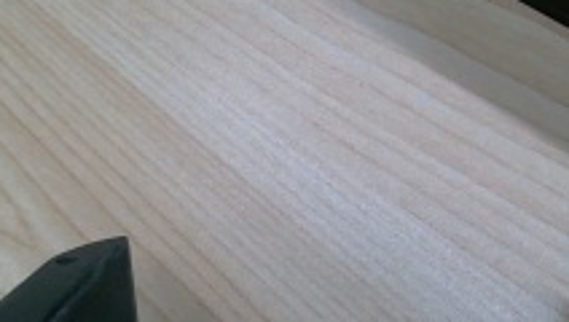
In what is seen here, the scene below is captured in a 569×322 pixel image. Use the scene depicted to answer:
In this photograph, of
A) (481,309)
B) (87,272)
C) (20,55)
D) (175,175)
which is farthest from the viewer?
(20,55)

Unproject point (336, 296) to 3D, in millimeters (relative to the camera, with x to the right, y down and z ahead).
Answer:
(10, 25, 104)

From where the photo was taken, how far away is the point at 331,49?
0.453 ft

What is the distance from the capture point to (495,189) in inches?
4.50

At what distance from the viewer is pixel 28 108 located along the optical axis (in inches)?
5.23

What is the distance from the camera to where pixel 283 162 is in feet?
0.397

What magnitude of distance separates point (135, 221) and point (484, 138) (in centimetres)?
7.3

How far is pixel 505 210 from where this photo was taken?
11.1 cm

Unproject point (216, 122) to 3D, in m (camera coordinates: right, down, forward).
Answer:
(-0.014, -0.008, 0.128)

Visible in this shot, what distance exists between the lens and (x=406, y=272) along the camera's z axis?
0.105 m

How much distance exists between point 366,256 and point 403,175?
20mm

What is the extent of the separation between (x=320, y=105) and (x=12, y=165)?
0.214ft

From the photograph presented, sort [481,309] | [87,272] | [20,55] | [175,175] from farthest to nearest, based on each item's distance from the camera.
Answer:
[20,55]
[175,175]
[481,309]
[87,272]

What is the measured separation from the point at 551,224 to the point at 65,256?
0.086m

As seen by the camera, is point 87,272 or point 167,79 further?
point 167,79

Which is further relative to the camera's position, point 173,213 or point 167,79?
point 167,79

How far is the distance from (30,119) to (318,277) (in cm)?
7.2

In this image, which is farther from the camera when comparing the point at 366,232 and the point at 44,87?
the point at 44,87

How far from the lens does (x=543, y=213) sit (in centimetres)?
11.0

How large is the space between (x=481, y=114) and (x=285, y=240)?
0.168 feet

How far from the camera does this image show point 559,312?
0.099 meters

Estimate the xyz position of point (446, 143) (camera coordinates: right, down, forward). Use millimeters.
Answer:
(34, -4, 121)

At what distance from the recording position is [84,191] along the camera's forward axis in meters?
0.120
